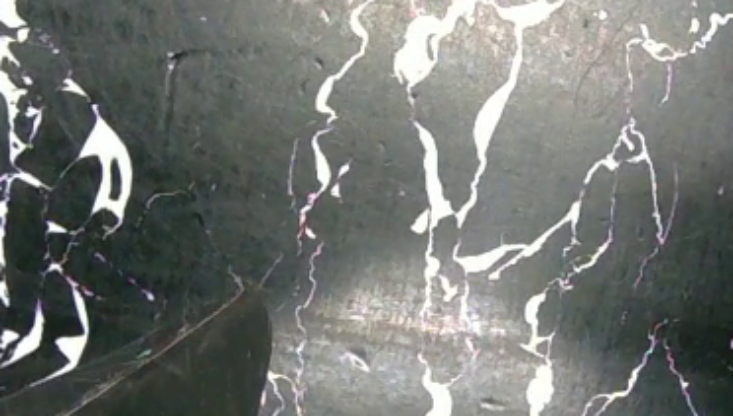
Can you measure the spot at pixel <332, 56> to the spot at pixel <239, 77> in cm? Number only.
2.5
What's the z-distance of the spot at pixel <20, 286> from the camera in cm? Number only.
23.9
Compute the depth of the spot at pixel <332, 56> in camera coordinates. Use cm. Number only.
24.2
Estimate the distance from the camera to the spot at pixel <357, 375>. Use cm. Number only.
25.5
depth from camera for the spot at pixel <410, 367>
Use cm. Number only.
25.7
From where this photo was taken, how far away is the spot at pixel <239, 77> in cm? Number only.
24.0
